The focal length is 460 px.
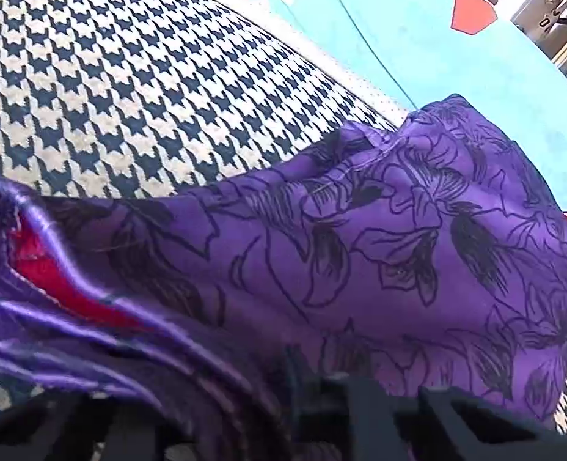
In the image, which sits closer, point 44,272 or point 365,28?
point 44,272

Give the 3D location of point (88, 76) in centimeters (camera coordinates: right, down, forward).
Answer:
(-11.5, -9.4, 24.6)

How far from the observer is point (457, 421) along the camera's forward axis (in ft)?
0.256

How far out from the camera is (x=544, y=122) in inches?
17.97

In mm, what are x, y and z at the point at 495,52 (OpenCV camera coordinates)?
(235, -196, 436)

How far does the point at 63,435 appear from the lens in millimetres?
70

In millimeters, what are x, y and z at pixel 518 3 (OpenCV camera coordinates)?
(2303, -2200, 3600)

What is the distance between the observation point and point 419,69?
1.477 feet

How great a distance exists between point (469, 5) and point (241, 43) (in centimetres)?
26.0

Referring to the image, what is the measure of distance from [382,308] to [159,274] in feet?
0.405

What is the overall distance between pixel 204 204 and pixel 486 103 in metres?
0.391

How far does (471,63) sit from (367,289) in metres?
0.339

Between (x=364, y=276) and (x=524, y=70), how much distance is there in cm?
36.8

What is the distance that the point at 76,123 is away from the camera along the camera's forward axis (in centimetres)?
21.9

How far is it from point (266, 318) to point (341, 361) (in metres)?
0.034

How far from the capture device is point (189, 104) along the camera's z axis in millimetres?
276

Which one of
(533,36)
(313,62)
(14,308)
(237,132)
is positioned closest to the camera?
(14,308)

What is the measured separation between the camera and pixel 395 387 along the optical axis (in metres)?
0.182

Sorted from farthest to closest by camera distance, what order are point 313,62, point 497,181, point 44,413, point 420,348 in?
point 313,62, point 497,181, point 420,348, point 44,413

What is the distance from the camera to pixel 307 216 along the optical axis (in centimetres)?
23.9

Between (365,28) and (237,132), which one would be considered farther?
(365,28)

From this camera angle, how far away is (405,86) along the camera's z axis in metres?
0.458

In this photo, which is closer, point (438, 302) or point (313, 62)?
point (438, 302)
